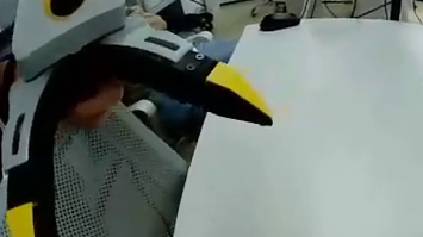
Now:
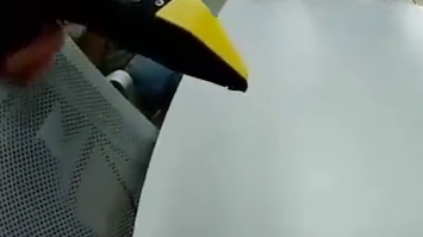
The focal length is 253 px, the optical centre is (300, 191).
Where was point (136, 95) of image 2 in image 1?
[160, 124]
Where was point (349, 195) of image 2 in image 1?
[354, 218]
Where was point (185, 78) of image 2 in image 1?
[214, 115]
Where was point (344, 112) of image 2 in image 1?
[352, 143]
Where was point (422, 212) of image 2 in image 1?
[420, 230]
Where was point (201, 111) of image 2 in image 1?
[226, 146]
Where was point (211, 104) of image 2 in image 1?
[234, 139]
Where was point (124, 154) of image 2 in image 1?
[159, 184]
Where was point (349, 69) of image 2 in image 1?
[357, 101]
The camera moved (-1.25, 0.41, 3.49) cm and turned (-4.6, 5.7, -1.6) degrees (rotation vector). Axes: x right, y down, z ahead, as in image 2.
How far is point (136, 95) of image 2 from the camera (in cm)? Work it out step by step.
In image 1: (160, 124)
Lens distortion: too large to triangulate
Depth by eye ≈ 72.2 cm
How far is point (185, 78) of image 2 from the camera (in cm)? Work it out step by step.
In image 1: (214, 115)
Lens distortion: too large to triangulate
Depth by eye ≈ 27.2 cm
